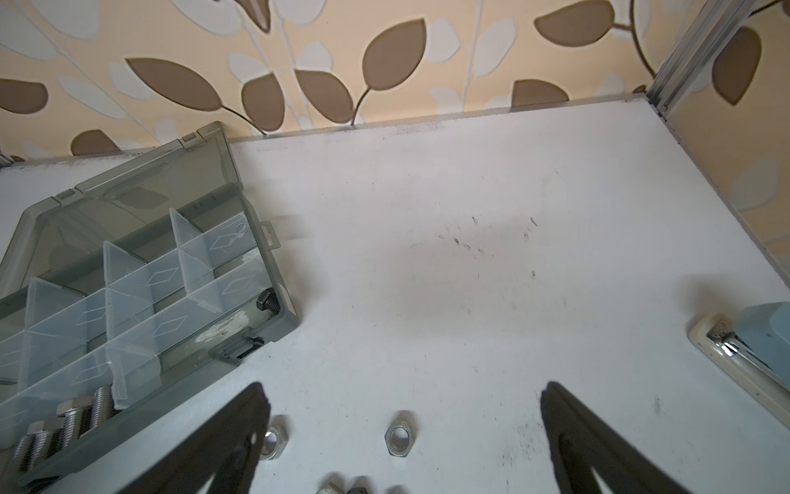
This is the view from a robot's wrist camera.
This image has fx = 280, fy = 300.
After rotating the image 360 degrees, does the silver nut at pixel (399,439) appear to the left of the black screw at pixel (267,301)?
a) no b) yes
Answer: a
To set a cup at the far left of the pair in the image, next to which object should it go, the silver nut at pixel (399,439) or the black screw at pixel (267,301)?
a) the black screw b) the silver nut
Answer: a
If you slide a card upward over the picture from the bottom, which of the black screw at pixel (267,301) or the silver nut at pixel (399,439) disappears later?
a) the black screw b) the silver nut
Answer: a
